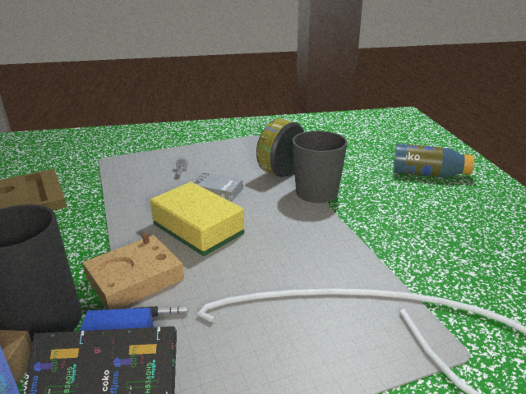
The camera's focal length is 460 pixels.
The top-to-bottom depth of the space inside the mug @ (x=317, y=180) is 8 centimeters.
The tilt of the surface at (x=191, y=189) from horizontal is 0°.
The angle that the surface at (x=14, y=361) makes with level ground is 90°.
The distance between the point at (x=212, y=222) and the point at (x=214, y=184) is 13 centimeters.
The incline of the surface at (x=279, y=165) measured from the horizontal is 89°.
